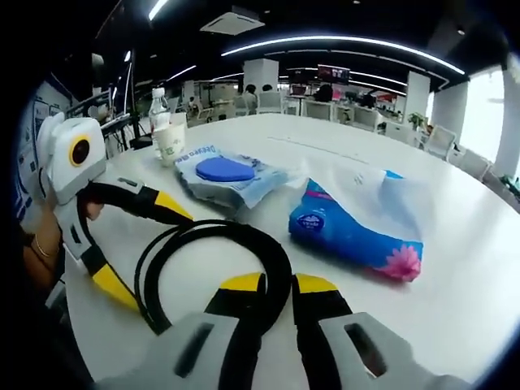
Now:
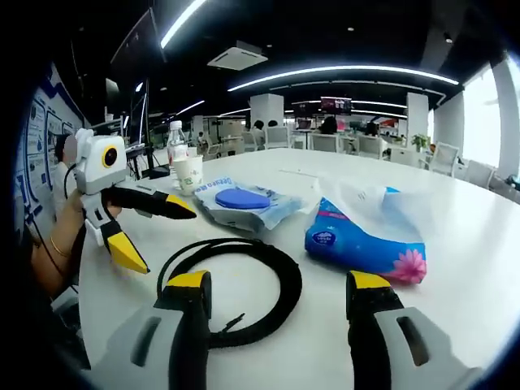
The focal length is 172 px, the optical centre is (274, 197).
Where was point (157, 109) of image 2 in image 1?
[146, 76]
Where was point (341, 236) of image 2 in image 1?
[330, 222]
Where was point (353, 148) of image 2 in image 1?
[348, 118]
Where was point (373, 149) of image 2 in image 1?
[368, 122]
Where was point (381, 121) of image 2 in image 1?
[378, 94]
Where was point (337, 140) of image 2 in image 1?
[332, 109]
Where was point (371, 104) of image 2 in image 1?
[370, 77]
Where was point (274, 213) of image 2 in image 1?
[256, 188]
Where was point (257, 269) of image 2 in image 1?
[236, 254]
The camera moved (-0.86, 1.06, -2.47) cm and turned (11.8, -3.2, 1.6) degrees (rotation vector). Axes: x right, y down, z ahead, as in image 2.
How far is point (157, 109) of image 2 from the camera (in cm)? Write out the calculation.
In image 1: (146, 76)
Lens distortion: too large to triangulate
Depth ≈ 412.2 cm
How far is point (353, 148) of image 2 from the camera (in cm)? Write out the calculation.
In image 1: (348, 118)
Lens distortion: too large to triangulate
Depth ≈ 248.2 cm
